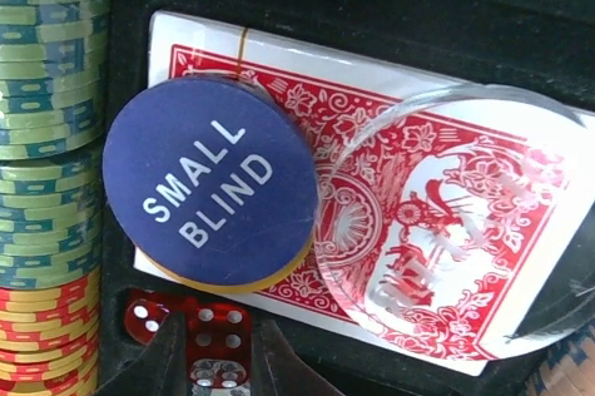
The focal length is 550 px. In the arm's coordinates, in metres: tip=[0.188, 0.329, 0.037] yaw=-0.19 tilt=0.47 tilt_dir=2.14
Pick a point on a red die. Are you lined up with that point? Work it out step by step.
Red die: at (218, 322)
Where the gripper would land: (220, 324)
Offset right in the picture ≈ 0.000 m
Offset up in the picture ≈ 0.001 m
Picture right, in the arm's axes = (cos(yaw), sin(yaw)) = (cos(-0.19), sin(-0.19)) = (0.982, -0.189)
Picture up, in the arm's axes = (-sin(yaw), cos(yaw)) = (0.189, 0.982)
Move = offset right · picture right + offset up · picture up = 0.000 · (0.982, -0.189) + 0.001 · (0.189, 0.982) = (0.000, 0.001) m
Goal = tip + move = (0.188, 0.329) + (0.000, 0.001) = (0.188, 0.330) m
Length of the move = √(0.000² + 0.001²) = 0.001 m
Lined up (within 0.02 m)? 0.001 < 0.02, so yes
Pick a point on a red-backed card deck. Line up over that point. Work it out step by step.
Red-backed card deck: at (447, 238)
Where the gripper would land: (220, 324)
Offset right in the picture ≈ 0.051 m
Offset up in the picture ≈ 0.039 m
Picture right, in the arm's axes = (cos(yaw), sin(yaw)) = (cos(-0.19), sin(-0.19)) = (0.982, -0.189)
Picture up, in the arm's axes = (-sin(yaw), cos(yaw)) = (0.189, 0.982)
Move = offset right · picture right + offset up · picture up = 0.051 · (0.982, -0.189) + 0.039 · (0.189, 0.982) = (0.057, 0.029) m
Goal = tip + move = (0.188, 0.329) + (0.057, 0.029) = (0.245, 0.358) m
Length of the move = √(0.057² + 0.029²) = 0.064 m
Lined up already (within 0.02 m)? 0.064 ≥ 0.02, so no
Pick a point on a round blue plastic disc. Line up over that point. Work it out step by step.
Round blue plastic disc: at (212, 184)
Where the gripper would land: (220, 324)
Offset right in the picture ≈ 0.003 m
Offset up in the picture ≈ 0.046 m
Picture right, in the arm's axes = (cos(yaw), sin(yaw)) = (cos(-0.19), sin(-0.19)) = (0.982, -0.189)
Picture up, in the arm's axes = (-sin(yaw), cos(yaw)) = (0.189, 0.982)
Move = offset right · picture right + offset up · picture up = 0.003 · (0.982, -0.189) + 0.046 · (0.189, 0.982) = (0.012, 0.045) m
Goal = tip + move = (0.188, 0.329) + (0.012, 0.045) = (0.200, 0.374) m
Length of the move = √(0.012² + 0.045²) = 0.047 m
Lined up already (within 0.02 m)? 0.047 ≥ 0.02, so no
